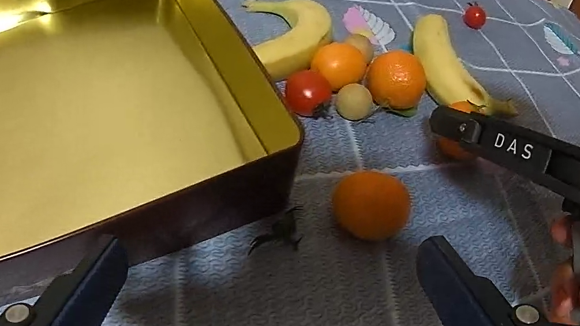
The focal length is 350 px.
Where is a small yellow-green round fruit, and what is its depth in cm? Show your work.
Position in the image: (354, 99)
Endpoints: (354, 83), (354, 120)
Apparent span = 120 - 83 = 37 px
True span ≈ 2.4 cm
Distance = focal length · true span / apparent span = 350 · 2.4 / 37 = 22.7 cm
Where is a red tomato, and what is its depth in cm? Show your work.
Position in the image: (309, 92)
Endpoints: (308, 70), (308, 116)
Apparent span = 116 - 70 = 46 px
True span ≈ 3.0 cm
Distance = focal length · true span / apparent span = 350 · 3.0 / 46 = 22.8 cm
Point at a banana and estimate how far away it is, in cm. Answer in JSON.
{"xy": [283, 55], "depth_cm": 23.8}
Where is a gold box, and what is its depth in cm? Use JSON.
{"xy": [90, 92], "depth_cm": 23.0}
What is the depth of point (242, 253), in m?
0.168
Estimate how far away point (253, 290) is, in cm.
15.5
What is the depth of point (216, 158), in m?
0.206
